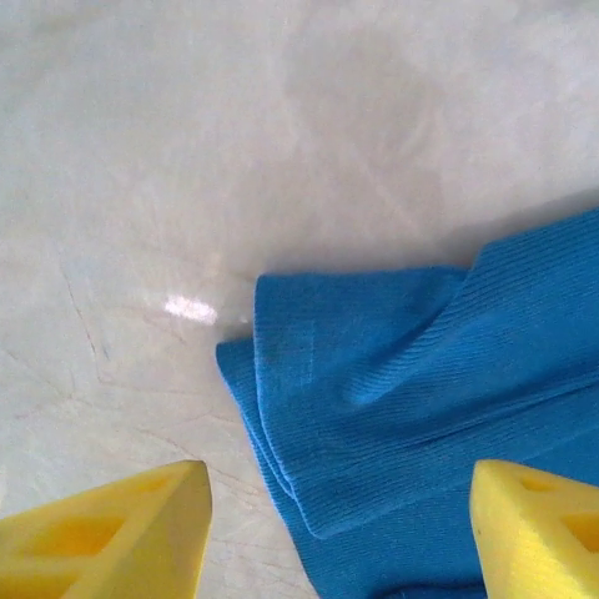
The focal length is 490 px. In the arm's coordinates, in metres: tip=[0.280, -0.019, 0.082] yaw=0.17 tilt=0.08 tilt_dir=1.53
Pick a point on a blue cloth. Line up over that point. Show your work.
Blue cloth: at (580, 356)
Where the gripper would land: (335, 347)
Gap right in the image ≈ 0.078 m
Gap up in the image ≈ -0.006 m
Image right, in the arm's axes = (cos(yaw), sin(yaw)) = (cos(0.17), sin(0.17)) = (0.986, 0.169)
Image up, in the arm's axes = (-sin(yaw), cos(yaw)) = (-0.169, 0.986)
Move = gap right * image right + gap up * image up = 0.078 * (0.986, 0.169) + (-0.006) * (-0.169, 0.986) = (0.078, 0.007) m
Goal = tip + move = (0.280, -0.019) + (0.078, 0.007) = (0.358, -0.012) m
Length of the move = sqrt(0.078^2 + 0.007^2) = 0.078 m
Lined up already (within 0.02 m)? 0.078 >= 0.02, so no
